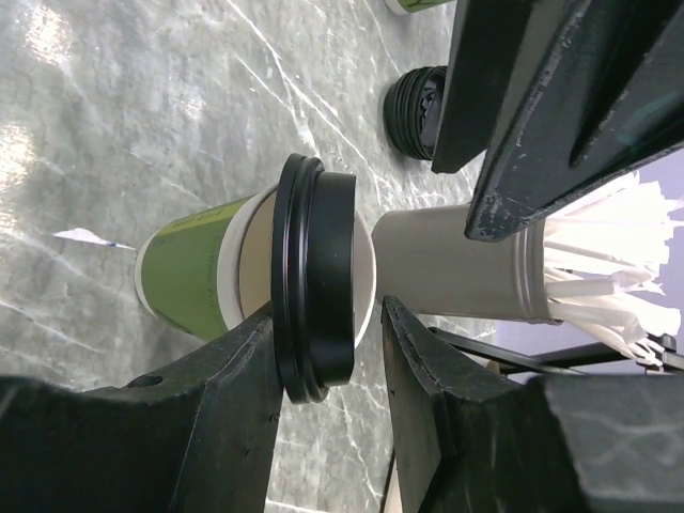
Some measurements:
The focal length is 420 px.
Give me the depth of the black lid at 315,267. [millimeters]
126
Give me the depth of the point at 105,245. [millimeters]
219
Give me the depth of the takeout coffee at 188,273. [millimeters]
183
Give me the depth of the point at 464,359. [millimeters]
91
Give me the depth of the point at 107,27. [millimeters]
222
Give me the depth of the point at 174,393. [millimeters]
65
